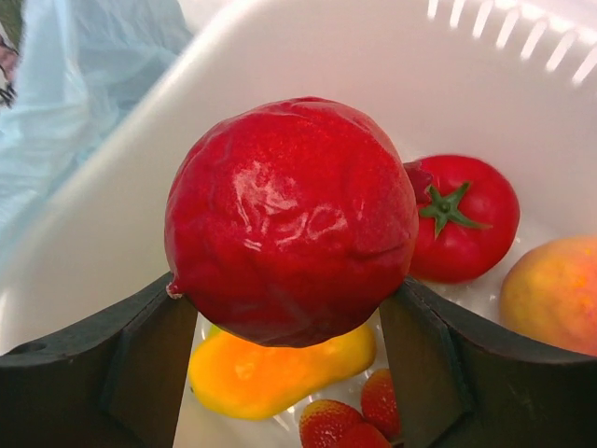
| estimated depth of the red tomato located at (468, 218) | 229 mm |
| the glossy red round fruit located at (288, 215) distance from viewpoint | 94 mm |
| the yellow-orange fruit located at (278, 374) z distance from camera | 232 mm |
| pixel (474, 164) distance to camera | 238 mm |
